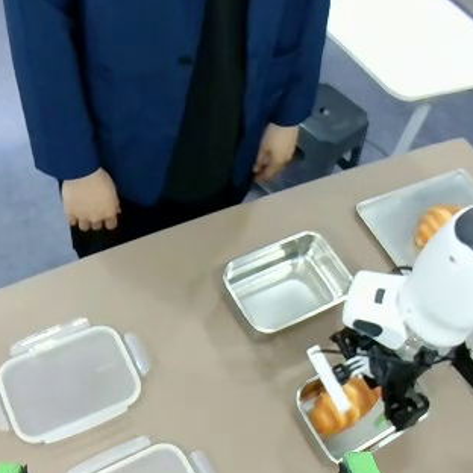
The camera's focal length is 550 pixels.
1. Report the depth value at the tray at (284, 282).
The depth is 87 centimeters.
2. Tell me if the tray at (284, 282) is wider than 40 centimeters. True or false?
false
